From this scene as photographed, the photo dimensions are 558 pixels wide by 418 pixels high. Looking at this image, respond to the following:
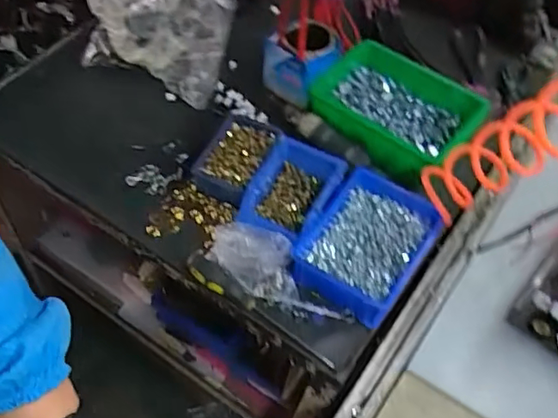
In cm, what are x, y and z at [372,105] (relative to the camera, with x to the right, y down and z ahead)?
(15.7, -17.2, 100.8)

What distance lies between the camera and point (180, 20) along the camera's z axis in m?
0.95

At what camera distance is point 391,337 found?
2.576ft

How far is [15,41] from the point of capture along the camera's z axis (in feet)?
5.52

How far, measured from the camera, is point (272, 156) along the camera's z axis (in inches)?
34.21

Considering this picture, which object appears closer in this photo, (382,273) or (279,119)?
(382,273)

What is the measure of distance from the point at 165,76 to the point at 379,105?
14.57 inches

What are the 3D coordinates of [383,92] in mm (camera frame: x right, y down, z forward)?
(176, -195, 1020)

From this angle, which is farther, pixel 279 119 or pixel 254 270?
pixel 279 119

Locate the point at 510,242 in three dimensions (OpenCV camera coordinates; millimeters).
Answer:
(320, 50, 811)

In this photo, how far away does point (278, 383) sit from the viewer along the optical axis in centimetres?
100.6

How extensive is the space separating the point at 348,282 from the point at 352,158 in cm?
22.2

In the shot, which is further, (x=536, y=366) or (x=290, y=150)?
(x=290, y=150)

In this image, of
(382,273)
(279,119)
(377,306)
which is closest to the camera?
(377,306)

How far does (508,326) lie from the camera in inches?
30.88

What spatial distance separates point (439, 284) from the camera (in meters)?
0.83

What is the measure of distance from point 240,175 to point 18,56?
1127mm

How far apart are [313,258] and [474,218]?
0.31m

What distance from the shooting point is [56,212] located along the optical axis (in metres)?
1.22

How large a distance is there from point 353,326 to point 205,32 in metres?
0.55

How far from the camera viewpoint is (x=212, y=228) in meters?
0.84

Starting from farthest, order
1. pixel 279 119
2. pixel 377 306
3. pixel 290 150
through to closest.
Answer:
1. pixel 279 119
2. pixel 290 150
3. pixel 377 306

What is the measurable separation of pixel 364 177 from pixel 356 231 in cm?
8.3
